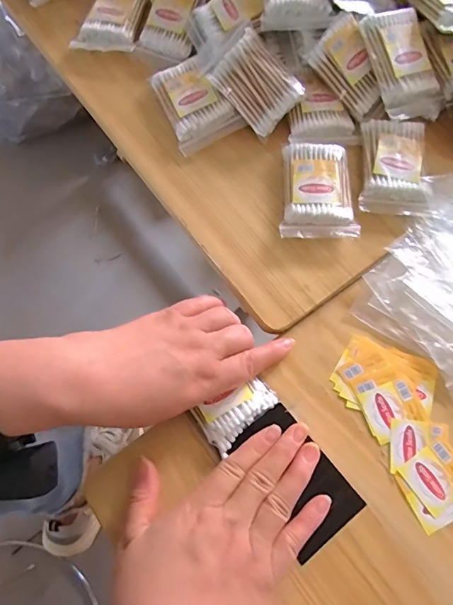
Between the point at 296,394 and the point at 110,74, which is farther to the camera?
the point at 110,74

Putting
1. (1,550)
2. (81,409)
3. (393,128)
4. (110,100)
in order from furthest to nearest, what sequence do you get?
(1,550)
(110,100)
(393,128)
(81,409)

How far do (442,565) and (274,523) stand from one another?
0.396 feet

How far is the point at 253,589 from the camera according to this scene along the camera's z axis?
257mm

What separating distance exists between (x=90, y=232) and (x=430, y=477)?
2.857ft

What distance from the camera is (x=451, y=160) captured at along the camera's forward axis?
384 mm

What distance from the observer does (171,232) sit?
3.088 ft

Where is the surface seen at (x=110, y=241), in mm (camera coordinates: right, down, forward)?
(-263, -138, 951)

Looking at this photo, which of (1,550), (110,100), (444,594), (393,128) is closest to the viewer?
(444,594)

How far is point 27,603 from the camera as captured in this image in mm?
732

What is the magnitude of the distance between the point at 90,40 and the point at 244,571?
0.485 m

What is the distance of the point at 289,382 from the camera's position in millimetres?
327

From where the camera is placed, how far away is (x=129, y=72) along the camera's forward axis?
0.415 m

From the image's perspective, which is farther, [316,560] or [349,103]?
[349,103]

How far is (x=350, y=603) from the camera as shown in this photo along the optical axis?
28.1 cm

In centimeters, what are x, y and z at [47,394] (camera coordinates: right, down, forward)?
(-10.2, 5.3, 24.1)

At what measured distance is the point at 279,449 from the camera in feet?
0.981

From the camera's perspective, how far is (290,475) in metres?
0.293

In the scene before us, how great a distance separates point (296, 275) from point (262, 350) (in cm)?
7.4

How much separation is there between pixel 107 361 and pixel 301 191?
0.687 feet

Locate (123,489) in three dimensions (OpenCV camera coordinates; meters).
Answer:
(-0.074, 0.135, 0.303)

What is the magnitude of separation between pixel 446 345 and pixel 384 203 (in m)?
0.127

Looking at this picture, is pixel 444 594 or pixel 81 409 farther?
pixel 444 594
